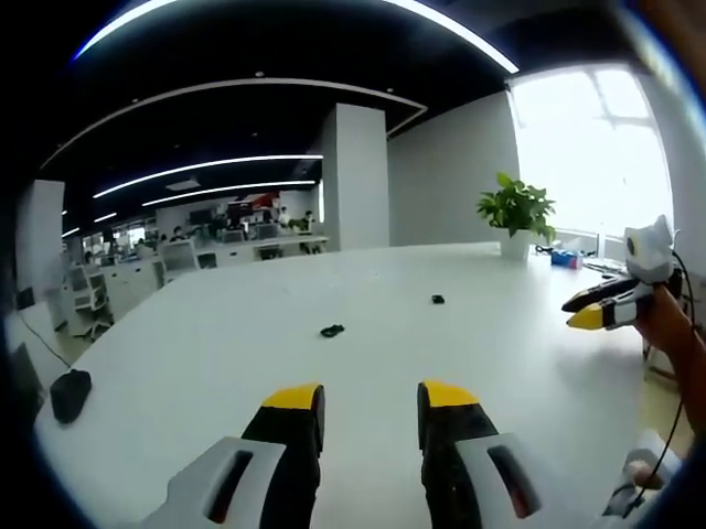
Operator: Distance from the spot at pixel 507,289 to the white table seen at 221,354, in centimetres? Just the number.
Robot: 54.4
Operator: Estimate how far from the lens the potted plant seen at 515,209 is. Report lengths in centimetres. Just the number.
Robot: 73.7
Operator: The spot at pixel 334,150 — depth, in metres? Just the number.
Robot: 2.379
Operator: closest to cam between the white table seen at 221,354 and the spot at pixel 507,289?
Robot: white table seen at 221,354
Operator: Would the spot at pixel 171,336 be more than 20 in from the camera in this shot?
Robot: No
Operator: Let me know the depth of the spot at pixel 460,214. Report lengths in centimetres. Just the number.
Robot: 245.3
